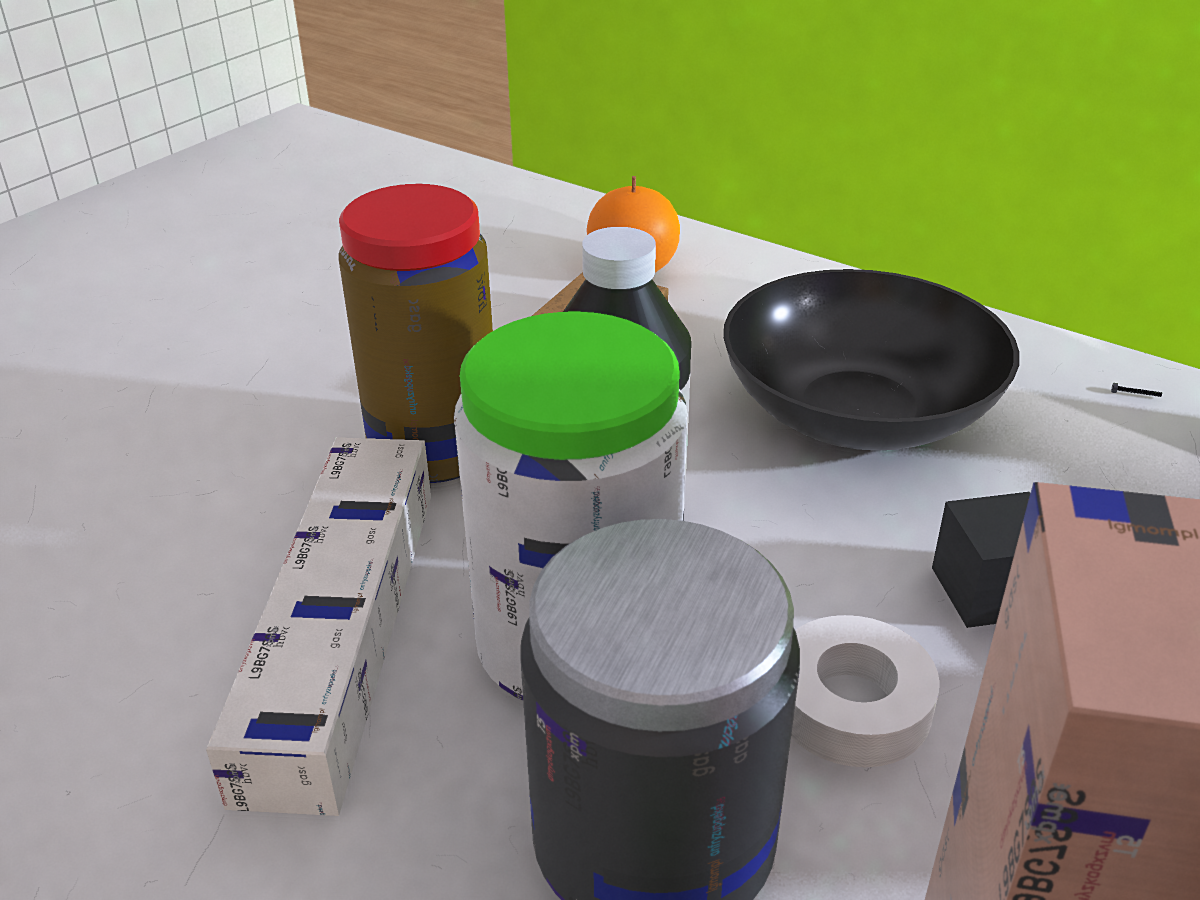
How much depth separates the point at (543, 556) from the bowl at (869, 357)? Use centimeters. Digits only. 25.8
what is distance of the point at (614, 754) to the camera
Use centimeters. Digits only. 35.2
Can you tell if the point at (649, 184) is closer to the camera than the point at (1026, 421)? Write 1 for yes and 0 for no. 0
